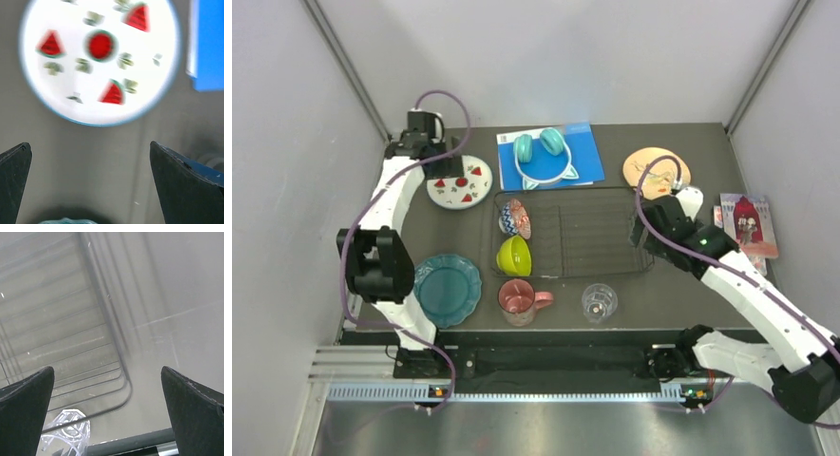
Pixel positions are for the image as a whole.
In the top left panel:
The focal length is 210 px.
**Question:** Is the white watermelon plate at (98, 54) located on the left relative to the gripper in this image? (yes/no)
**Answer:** No.

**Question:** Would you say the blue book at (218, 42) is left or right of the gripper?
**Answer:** The side of the gripper that the blue book at (218, 42) is on is the right.

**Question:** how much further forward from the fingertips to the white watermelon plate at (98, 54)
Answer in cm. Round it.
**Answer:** Looking down the gripper's axis, the fingertips are behind the white watermelon plate at (98, 54) by 17 centimeters.

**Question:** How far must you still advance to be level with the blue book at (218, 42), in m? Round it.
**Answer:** Ignoring sideways offset, the blue book at (218, 42) is ahead of the fingertips along the gripper's axis by 0.17 meters.

